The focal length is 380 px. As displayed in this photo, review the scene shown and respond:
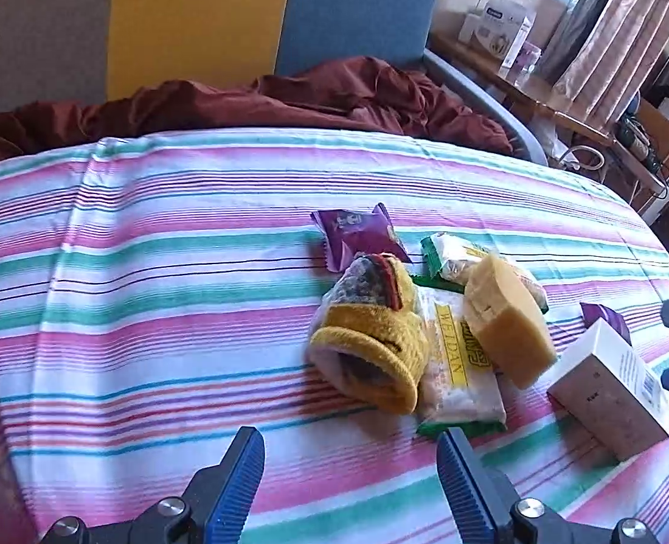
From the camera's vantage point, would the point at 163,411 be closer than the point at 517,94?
Yes

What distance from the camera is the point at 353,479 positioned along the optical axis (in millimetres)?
162

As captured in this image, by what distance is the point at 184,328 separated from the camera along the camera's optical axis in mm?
195

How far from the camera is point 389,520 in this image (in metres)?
0.151

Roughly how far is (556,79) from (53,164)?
5.590 feet

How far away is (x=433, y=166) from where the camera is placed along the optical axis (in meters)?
0.392

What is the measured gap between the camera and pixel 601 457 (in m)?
0.200

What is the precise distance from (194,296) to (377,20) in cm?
84.6

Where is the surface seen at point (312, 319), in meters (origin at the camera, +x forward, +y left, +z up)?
(0.222, 0.013, -0.028)

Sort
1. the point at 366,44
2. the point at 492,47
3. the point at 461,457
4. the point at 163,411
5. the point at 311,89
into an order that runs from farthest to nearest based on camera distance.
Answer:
the point at 492,47
the point at 366,44
the point at 311,89
the point at 163,411
the point at 461,457

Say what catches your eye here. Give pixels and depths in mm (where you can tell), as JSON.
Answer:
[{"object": "worktop", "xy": [174, 274], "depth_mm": 218}, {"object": "dark red cloth", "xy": [296, 98], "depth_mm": 489}, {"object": "chair", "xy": [235, 0]}]

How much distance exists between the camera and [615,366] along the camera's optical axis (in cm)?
19.5

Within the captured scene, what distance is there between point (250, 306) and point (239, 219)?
3.04 inches

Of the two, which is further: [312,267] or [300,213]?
[300,213]

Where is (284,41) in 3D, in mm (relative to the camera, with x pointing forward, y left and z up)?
(726, 115, 526)

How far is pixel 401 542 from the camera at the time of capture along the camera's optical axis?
0.144 meters

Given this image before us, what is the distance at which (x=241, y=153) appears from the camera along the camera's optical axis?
0.319 meters

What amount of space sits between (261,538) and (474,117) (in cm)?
68.8
